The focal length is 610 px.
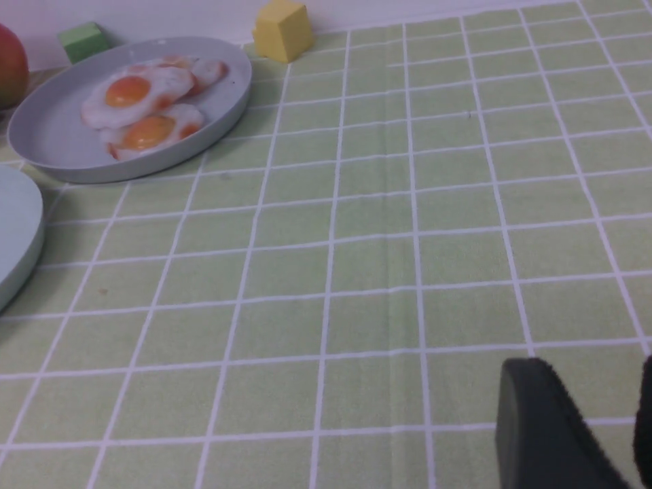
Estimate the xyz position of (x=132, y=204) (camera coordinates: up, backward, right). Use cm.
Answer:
(2.6, -40.8, -12.6)

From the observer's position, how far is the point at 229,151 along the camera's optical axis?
0.43 metres

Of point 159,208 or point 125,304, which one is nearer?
point 125,304

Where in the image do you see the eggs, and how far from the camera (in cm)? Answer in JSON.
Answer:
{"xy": [136, 98], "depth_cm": 47.6}

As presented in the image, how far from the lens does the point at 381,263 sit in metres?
0.33

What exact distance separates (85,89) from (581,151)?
0.40m

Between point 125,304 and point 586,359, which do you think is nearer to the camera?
point 586,359

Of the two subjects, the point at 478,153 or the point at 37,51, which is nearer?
the point at 478,153

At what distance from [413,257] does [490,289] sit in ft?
0.15

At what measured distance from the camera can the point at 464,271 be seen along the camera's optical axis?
0.31 meters

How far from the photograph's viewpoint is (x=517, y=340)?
277 mm

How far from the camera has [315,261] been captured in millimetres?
338

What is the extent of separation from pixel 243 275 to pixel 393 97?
0.19 m

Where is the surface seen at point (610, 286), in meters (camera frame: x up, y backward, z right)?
(-0.020, -0.290, 0.136)

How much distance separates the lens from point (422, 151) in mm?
395

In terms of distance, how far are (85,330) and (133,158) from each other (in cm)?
13.0

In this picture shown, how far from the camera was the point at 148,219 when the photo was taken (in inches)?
15.43

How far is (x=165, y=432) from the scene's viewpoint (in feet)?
0.90
